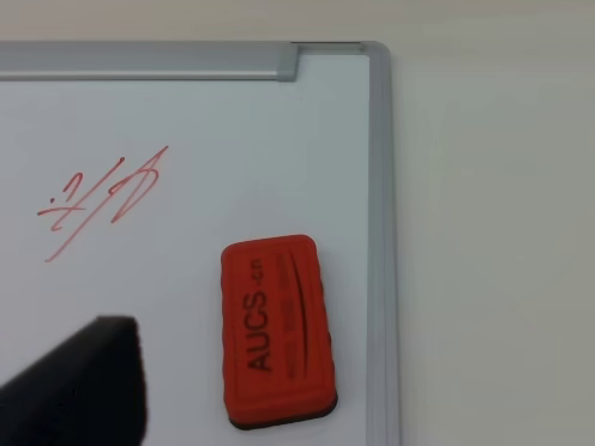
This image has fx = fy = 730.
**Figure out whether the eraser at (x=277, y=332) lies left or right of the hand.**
left

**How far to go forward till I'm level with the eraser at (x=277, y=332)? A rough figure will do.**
approximately 0.22 meters

